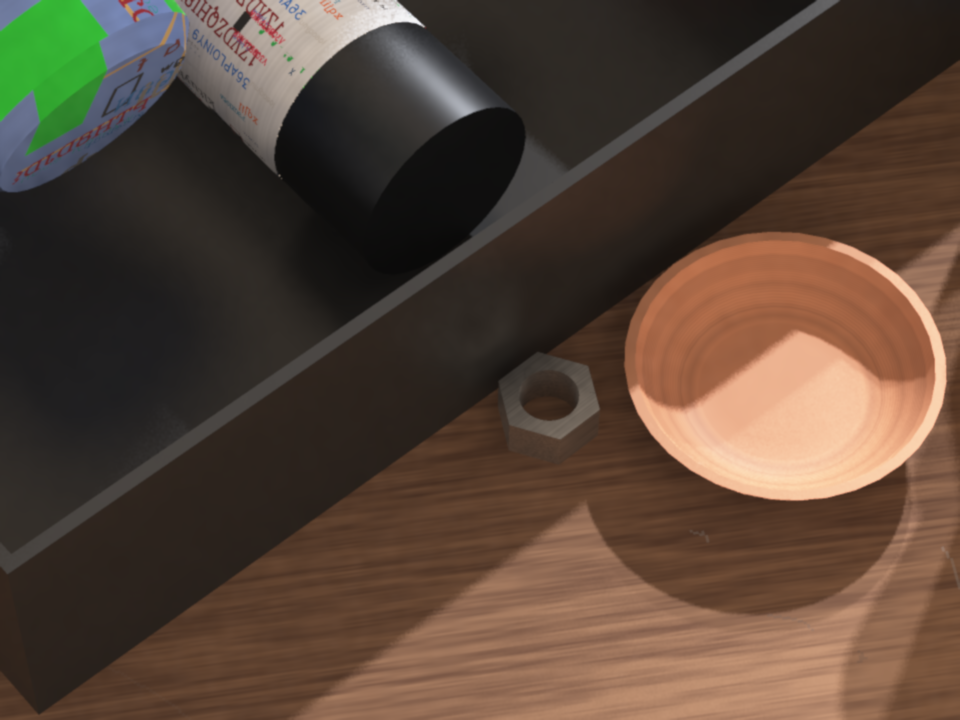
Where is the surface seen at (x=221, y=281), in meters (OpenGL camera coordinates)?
(-0.075, 0.023, -0.955)

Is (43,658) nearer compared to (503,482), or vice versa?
(43,658)

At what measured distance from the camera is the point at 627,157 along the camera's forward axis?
897 millimetres

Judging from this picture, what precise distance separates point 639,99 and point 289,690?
22.2cm

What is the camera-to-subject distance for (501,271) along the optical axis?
89.1 centimetres

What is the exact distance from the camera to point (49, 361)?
93.9 cm

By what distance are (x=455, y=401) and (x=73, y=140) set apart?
12.8 cm

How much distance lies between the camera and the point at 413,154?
909 mm

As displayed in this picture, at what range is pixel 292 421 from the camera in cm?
86.7

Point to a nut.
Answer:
(548, 383)

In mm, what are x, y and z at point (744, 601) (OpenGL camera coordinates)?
(72, -66, -901)

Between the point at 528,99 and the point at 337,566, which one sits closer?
the point at 337,566

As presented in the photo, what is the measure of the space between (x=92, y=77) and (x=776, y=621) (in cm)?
23.5

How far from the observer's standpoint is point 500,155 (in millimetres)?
944

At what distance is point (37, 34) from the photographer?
87.1 cm

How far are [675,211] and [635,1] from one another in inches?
3.94

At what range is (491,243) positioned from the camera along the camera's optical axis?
87.6cm

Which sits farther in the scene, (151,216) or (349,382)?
(151,216)
